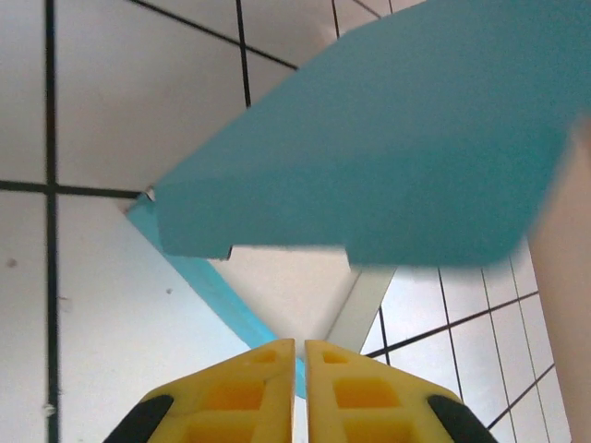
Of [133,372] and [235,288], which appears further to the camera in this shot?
[235,288]

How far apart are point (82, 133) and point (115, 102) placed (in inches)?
0.86

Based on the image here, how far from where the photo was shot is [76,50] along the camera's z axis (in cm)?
15.5

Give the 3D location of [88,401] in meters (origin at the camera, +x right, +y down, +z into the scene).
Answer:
(-0.076, 0.066, 0.133)

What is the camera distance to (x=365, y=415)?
5.8 centimetres

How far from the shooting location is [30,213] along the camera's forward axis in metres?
0.133

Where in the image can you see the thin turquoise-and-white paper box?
(388, 138)

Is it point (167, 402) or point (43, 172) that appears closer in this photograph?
point (167, 402)

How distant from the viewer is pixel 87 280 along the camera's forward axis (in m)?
0.141

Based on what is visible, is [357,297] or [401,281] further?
[401,281]

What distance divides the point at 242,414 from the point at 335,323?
0.177 metres

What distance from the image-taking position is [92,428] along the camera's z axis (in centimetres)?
13.2

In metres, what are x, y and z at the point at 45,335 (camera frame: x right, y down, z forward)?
(-0.088, 0.040, 0.128)

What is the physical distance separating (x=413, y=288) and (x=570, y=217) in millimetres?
392

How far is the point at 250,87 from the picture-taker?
22.0 cm

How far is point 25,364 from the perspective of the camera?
0.404ft

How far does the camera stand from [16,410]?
0.119 meters

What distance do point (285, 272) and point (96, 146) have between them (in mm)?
114
